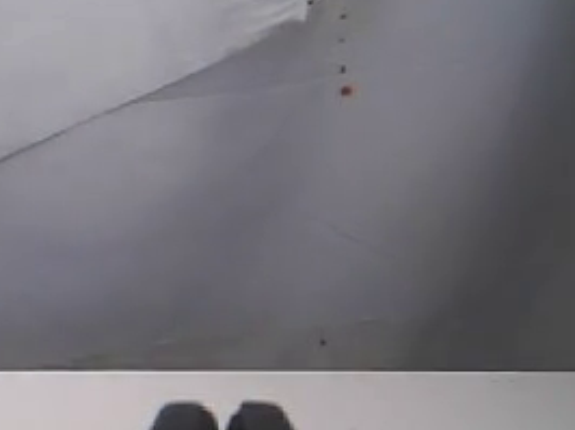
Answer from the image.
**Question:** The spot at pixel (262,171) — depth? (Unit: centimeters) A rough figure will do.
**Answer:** approx. 75 centimeters

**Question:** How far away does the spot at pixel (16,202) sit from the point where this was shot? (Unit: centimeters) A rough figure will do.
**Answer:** approx. 75 centimeters

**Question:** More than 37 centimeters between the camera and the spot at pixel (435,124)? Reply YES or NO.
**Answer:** YES

